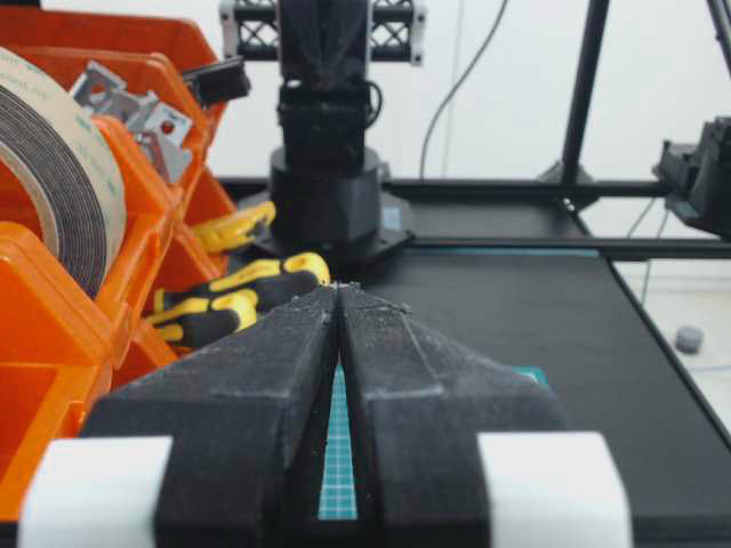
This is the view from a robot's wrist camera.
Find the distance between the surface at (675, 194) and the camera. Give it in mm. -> 1079 millimeters.
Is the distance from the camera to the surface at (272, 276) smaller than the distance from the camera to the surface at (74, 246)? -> No.
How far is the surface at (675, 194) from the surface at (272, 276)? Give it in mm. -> 843 millimeters.
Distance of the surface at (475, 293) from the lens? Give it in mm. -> 830 millimeters.
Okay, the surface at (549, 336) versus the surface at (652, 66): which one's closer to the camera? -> The surface at (549, 336).
